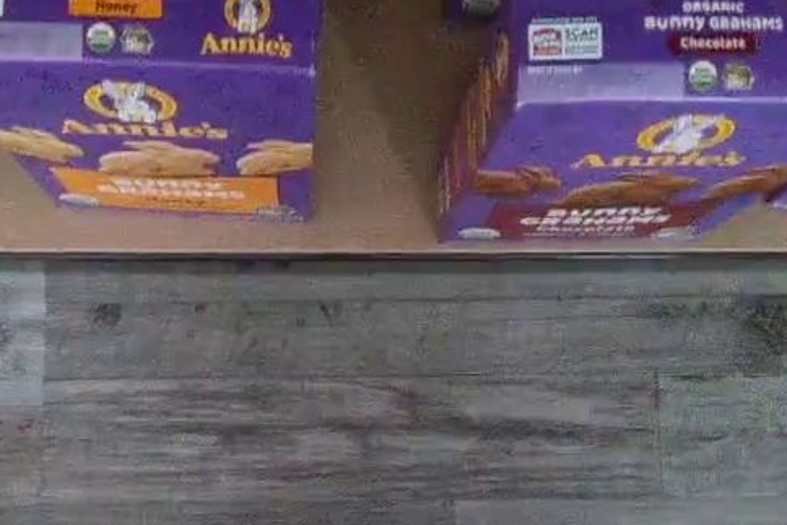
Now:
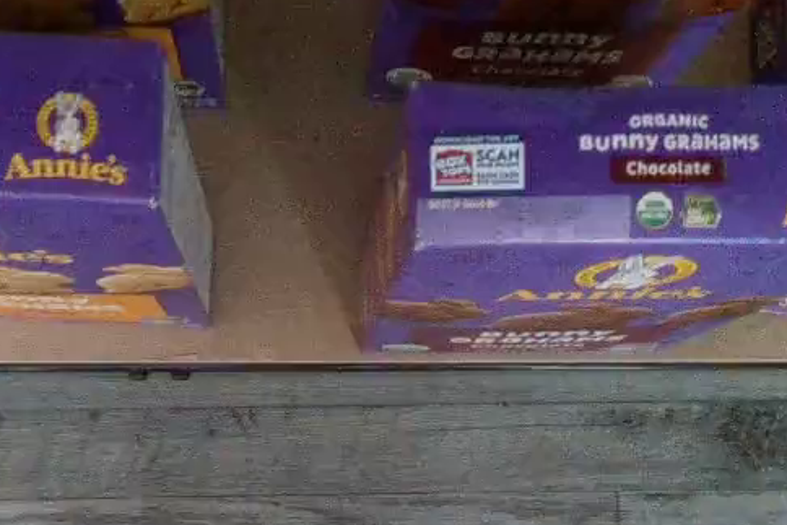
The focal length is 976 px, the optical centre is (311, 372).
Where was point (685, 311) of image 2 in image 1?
[722, 182]
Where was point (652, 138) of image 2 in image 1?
[700, 20]
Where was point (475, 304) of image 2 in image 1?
[551, 173]
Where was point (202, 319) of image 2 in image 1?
[305, 211]
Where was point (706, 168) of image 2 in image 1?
[742, 43]
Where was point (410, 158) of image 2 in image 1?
[510, 38]
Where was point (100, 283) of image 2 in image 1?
[238, 163]
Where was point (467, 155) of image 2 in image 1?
[557, 32]
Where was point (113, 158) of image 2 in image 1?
[282, 36]
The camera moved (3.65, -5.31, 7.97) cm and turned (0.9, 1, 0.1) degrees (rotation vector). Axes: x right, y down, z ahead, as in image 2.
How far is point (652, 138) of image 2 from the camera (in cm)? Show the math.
Same point in image 1: (700, 20)
Lens distortion: small
Corrected for the turn = (700, 20) rotated by (-0.9, -1, -0.1) degrees = (678, 39)
Shift in y = 39 - 138 = -99 px
Pixels from centre = 39 - 372 = -333 px
Depth = (focal length · move down - pixels from centre · move ahead) / shift = (976 · (-5.31) - (-333) · 7.97) / (-99) = (-5182.56 - (-2654.01)) / (-99) = -2528.55 / (-99) = 25.5 cm
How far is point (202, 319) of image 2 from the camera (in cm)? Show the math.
Same point in image 1: (305, 211)
Lens distortion: small
Corrected for the turn = (305, 211) rotated by (-0.9, -1, -0.1) degrees = (288, 227)
Shift in y = 227 - 319 = -92 px
Pixels from centre = 227 - 372 = -145 px
Depth = (focal length · move down - pixels from centre · move ahead) / shift = (976 · (-5.31) - (-145) · 7.97) / (-92) = (-5182.56 - (-1155.65)) / (-92) = -4026.91 / (-92) = 43.8 cm
